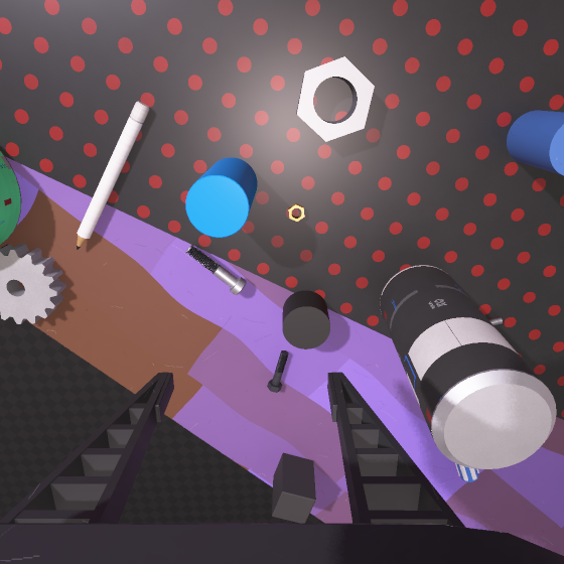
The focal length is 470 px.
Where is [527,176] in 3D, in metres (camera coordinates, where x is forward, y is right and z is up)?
(0.291, 0.153, 0.065)

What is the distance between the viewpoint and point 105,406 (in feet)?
3.842

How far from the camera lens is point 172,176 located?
11.56 inches

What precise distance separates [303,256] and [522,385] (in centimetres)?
15.9

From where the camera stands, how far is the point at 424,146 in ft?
0.934

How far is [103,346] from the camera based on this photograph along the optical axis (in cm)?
34.4

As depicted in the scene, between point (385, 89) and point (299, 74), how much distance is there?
2.00 inches

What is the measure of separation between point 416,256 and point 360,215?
0.158 feet

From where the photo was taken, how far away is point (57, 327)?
0.338 m

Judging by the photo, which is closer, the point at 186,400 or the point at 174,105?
the point at 174,105

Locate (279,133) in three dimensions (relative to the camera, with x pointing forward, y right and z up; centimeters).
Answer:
(28.3, -0.2, 9.0)

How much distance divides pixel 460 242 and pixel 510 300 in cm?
5.8

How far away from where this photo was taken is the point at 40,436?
1.210 m

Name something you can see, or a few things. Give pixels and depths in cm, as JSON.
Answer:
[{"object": "nut", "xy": [296, 206], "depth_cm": 29.5}, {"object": "pen", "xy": [112, 171], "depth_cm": 28.5}, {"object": "cap", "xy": [305, 319], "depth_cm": 30.1}, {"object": "cylinder", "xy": [222, 197], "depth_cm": 23.1}, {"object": "can", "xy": [464, 373], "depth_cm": 19.8}, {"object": "bolt", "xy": [218, 270], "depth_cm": 30.7}]

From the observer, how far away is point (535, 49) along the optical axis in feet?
0.867

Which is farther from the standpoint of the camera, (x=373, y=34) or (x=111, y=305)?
(x=111, y=305)

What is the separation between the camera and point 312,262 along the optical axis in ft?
1.030

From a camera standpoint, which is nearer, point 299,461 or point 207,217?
point 207,217
